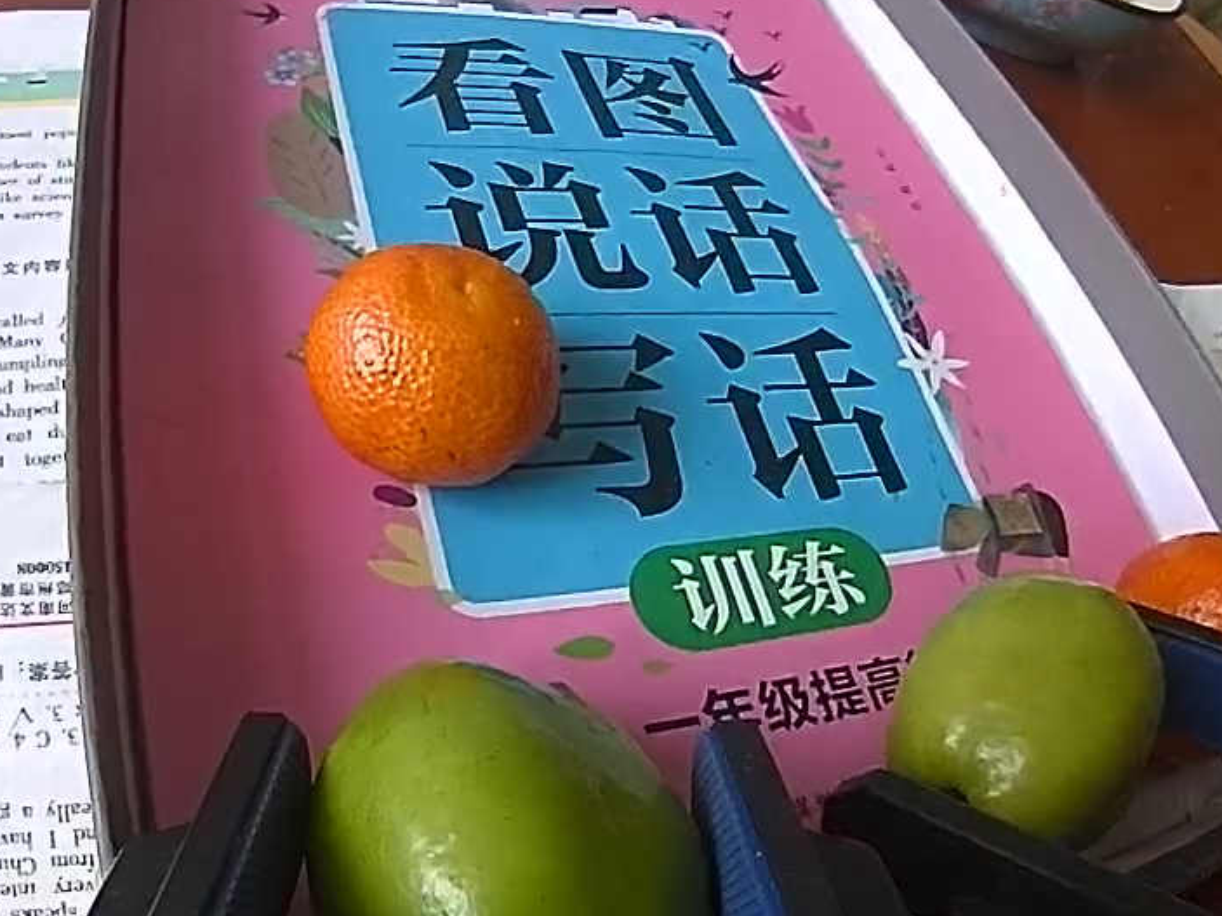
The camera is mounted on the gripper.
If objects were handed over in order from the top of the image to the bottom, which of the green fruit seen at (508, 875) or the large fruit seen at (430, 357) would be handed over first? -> the large fruit
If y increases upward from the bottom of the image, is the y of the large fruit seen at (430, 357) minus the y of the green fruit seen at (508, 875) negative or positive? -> positive
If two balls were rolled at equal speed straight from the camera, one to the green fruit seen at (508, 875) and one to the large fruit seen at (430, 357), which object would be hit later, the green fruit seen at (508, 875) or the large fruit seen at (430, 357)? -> the large fruit
